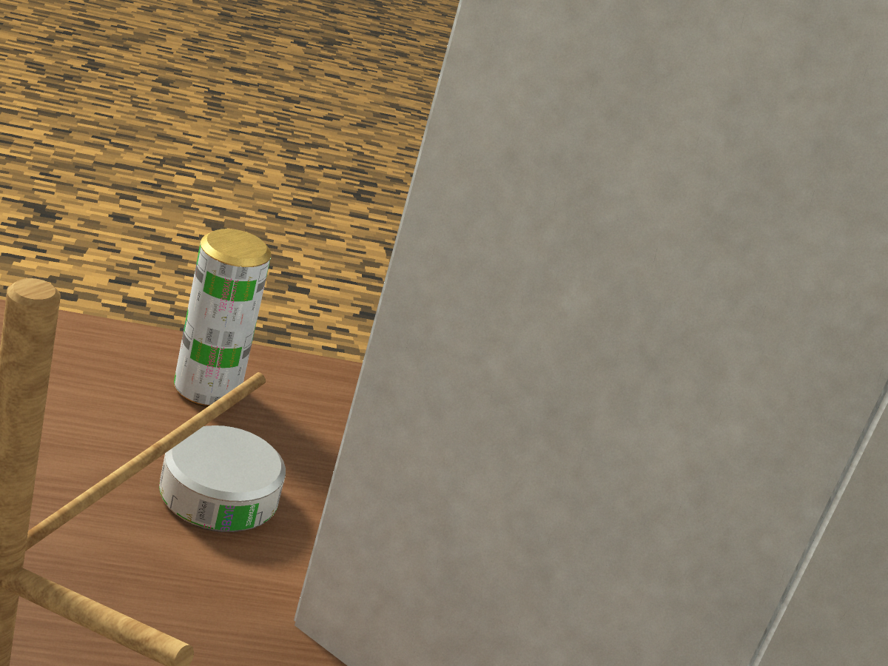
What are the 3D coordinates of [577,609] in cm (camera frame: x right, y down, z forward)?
(7.3, 15.1, 76.5)

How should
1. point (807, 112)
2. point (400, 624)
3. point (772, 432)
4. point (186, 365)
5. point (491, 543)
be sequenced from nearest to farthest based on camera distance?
point (807, 112), point (772, 432), point (491, 543), point (400, 624), point (186, 365)

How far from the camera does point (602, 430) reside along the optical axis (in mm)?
723

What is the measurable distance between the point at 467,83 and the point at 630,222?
11.2 cm

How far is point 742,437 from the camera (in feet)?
2.220

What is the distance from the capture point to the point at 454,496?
0.795m

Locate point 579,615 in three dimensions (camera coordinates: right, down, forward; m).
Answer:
(0.074, 0.154, 0.765)

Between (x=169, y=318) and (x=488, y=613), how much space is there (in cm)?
207.9

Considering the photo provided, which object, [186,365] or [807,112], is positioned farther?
[186,365]

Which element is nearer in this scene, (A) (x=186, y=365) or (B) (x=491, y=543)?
(B) (x=491, y=543)

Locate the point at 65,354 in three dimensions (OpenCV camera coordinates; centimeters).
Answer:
(-29.8, 1.7, 110.3)

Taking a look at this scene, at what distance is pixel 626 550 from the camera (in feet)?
2.412

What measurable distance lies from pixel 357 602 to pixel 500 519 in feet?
0.448

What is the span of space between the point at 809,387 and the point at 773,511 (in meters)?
0.068

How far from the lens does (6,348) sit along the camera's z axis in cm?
50.3

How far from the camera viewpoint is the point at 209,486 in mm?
949

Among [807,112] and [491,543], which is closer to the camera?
[807,112]

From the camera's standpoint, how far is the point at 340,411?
1132mm

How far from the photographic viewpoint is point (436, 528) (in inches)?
31.89

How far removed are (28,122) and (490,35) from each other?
9.553 feet

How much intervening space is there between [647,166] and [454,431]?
0.652 feet

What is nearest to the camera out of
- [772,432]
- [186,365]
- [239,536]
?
[772,432]

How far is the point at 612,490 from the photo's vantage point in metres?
0.730
